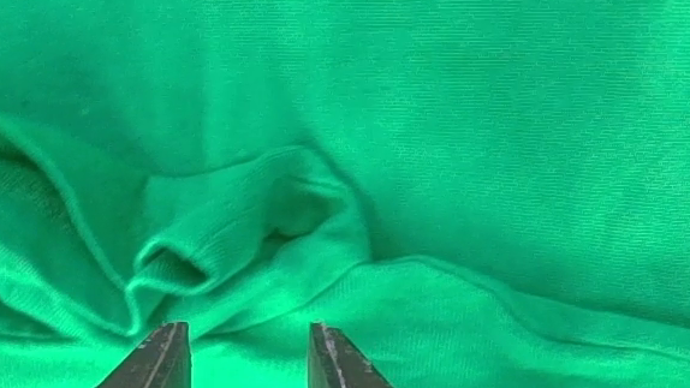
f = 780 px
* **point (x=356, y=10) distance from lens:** 7.1in.
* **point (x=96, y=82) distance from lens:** 8.2in.
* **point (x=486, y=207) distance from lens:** 6.8in.
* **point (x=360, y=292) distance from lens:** 6.9in.
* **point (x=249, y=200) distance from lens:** 6.8in.
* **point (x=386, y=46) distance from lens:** 7.0in.
